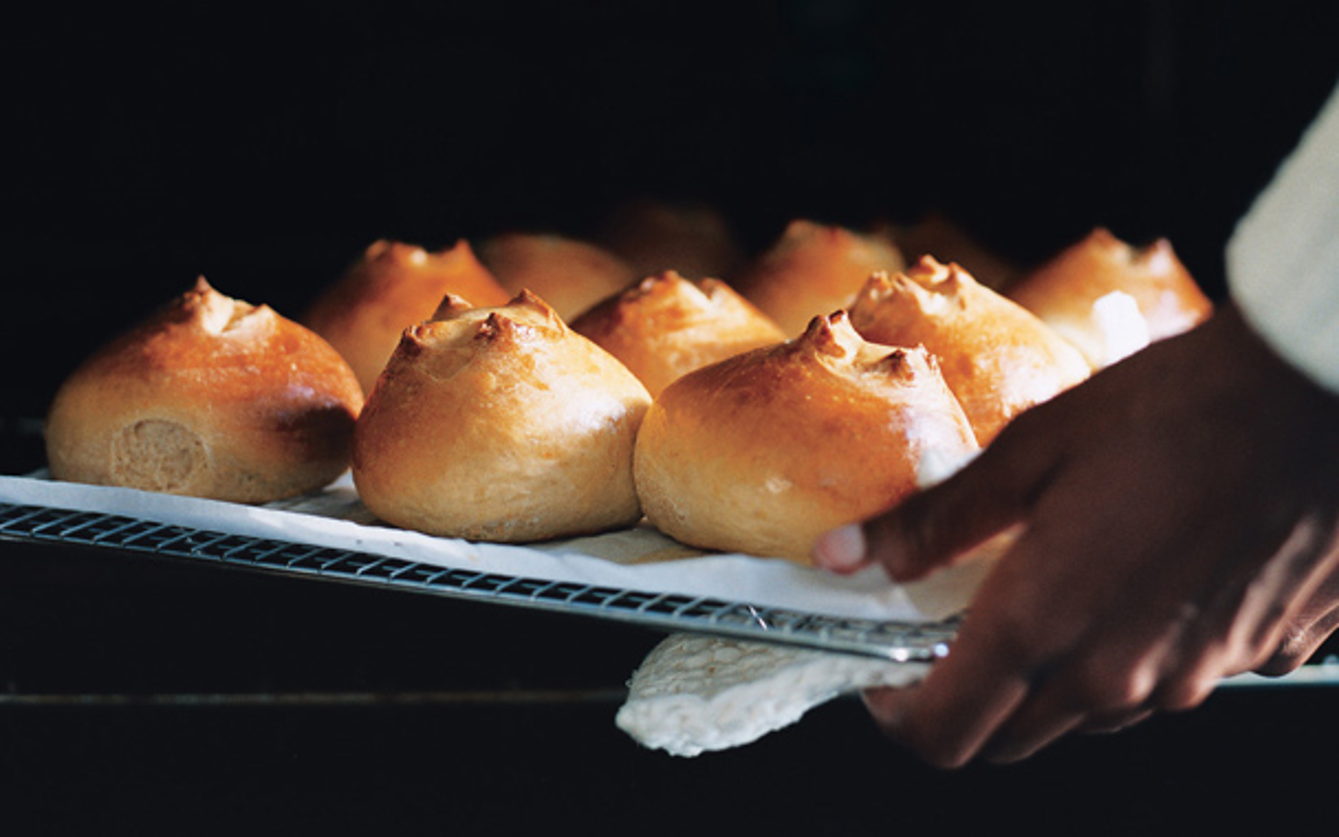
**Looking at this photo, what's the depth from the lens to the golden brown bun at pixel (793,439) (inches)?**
20.8 inches

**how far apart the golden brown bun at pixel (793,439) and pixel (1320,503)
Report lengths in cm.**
15.5 centimeters

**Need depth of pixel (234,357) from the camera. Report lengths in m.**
0.619 meters

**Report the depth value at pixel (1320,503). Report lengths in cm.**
41.5 centimeters

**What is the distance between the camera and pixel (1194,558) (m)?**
0.420 meters

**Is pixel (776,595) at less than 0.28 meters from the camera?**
no

